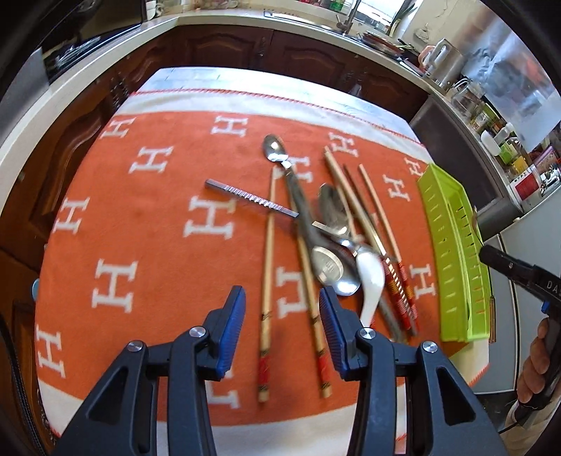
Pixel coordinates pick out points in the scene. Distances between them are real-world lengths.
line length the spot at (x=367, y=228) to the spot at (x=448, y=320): 0.169 m
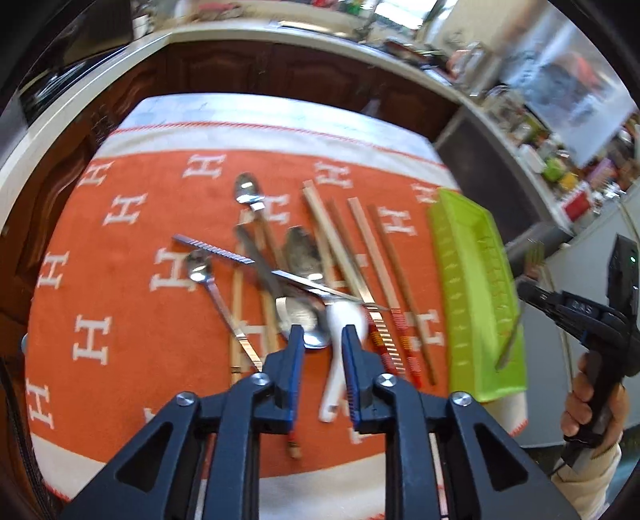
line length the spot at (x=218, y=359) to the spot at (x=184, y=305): 0.056 m
